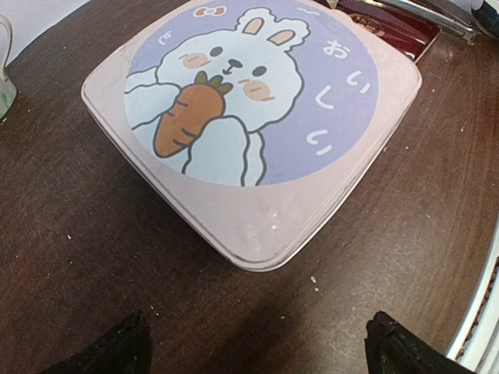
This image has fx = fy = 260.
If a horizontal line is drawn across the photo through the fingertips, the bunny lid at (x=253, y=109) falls above it.
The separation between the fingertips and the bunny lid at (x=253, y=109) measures 10.7 cm.
